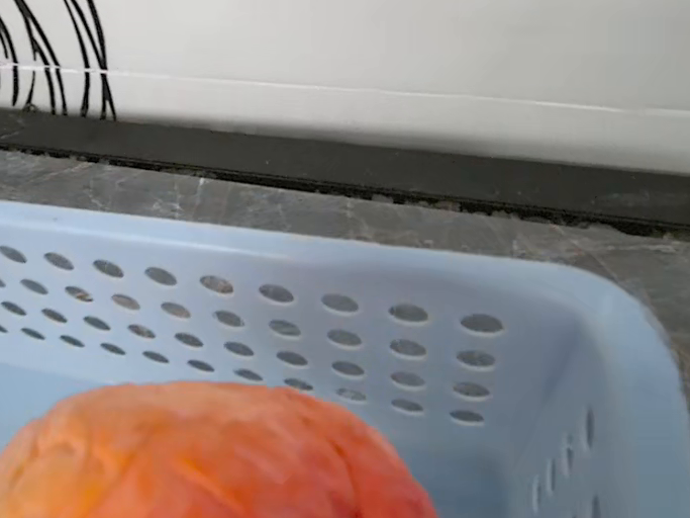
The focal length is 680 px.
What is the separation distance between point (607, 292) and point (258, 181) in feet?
0.577

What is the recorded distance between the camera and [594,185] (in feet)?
0.902

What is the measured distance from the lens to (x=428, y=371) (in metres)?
0.174

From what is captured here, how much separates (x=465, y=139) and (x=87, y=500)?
239mm

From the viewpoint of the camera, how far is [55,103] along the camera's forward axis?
0.315m

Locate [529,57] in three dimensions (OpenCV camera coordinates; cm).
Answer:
(6.3, -6.8, 25.3)

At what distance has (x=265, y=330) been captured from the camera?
0.175 meters

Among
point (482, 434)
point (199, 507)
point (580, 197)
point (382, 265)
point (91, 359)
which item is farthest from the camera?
point (580, 197)

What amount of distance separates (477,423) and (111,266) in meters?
0.099

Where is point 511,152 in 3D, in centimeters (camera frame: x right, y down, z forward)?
(6.3, -4.1, 28.6)

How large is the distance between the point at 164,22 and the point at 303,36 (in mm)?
60

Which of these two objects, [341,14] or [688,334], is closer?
[688,334]

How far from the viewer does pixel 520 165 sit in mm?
281

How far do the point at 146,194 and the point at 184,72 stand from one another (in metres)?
0.058

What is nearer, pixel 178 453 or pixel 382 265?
pixel 178 453

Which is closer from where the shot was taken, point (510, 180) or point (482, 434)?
point (482, 434)

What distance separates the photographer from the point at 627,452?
0.127 metres

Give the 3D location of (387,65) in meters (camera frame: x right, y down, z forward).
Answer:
(0.015, -0.070, 0.265)

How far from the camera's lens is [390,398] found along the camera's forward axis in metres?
0.189

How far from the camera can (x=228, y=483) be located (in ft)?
0.229

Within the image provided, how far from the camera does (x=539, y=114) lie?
0.887 ft

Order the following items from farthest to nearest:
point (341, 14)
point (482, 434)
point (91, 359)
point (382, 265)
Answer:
point (341, 14)
point (91, 359)
point (482, 434)
point (382, 265)

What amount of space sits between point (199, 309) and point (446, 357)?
60 mm
